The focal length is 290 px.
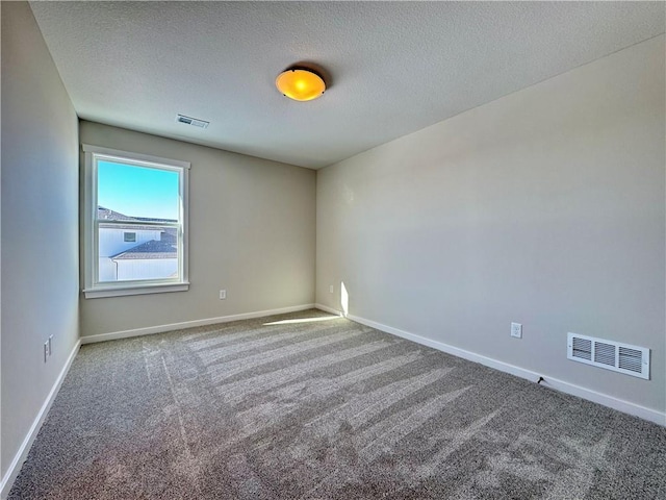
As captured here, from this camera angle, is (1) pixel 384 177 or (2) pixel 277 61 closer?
(2) pixel 277 61

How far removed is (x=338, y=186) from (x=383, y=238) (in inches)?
48.8

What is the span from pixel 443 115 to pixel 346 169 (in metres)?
1.70

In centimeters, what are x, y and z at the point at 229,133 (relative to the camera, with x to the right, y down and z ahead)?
(-121, -135, 334)

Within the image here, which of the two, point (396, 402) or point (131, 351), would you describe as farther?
point (131, 351)

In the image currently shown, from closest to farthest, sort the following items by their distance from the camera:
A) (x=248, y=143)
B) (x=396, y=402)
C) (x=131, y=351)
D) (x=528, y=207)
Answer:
(x=396, y=402), (x=528, y=207), (x=131, y=351), (x=248, y=143)

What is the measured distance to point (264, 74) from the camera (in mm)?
2186

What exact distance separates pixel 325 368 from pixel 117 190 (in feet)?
10.0

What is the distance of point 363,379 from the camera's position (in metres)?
2.35

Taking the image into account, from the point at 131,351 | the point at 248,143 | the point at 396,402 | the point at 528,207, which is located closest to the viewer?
the point at 396,402

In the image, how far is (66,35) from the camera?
1809mm

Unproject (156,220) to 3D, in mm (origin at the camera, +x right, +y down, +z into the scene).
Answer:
(-2167, -364, 3521)

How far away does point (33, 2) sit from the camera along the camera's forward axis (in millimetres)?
1557

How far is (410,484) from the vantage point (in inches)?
52.2

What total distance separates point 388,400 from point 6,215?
2.39 m

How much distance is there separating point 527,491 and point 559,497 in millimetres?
124

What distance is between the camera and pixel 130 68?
2.12m

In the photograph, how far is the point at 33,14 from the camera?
1.63 meters

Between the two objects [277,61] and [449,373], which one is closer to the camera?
[277,61]

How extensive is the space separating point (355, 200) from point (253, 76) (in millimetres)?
2204

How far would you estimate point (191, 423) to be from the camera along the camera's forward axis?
5.82ft

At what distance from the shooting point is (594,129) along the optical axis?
6.69ft

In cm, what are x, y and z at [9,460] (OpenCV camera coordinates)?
(-149, 97, 132)
